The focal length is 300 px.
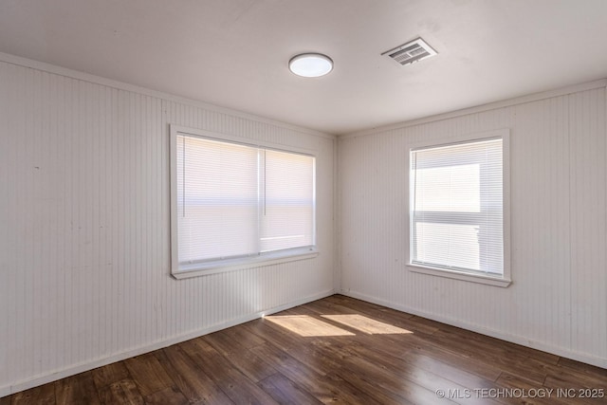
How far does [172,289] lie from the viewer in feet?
10.0

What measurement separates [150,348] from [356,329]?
7.10ft

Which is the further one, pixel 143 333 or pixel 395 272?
pixel 395 272

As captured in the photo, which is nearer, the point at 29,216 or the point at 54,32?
the point at 54,32

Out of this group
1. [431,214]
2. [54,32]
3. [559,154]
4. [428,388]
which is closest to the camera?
[54,32]

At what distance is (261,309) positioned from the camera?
3.83 metres

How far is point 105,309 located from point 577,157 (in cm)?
453

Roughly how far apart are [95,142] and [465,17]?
9.80ft

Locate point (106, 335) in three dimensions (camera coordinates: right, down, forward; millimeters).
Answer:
(-1758, 1186, 2652)

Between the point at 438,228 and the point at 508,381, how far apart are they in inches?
68.7

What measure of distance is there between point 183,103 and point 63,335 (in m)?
2.36

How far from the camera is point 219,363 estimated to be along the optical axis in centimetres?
269

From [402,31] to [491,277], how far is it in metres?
2.74

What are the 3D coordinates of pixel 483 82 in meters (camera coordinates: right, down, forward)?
(1.64, -1.10, 2.71)

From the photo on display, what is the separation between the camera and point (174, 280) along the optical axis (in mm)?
3076

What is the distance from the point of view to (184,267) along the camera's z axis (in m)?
3.18

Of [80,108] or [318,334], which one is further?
[318,334]

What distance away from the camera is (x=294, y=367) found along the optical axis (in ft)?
8.60

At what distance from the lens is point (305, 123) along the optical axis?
13.6ft

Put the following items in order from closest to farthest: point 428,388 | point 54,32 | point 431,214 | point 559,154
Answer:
point 54,32
point 428,388
point 559,154
point 431,214

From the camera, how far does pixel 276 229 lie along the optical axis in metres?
4.06

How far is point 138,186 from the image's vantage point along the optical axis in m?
2.86

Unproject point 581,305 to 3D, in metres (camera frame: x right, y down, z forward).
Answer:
(2.57, 0.95, 2.74)
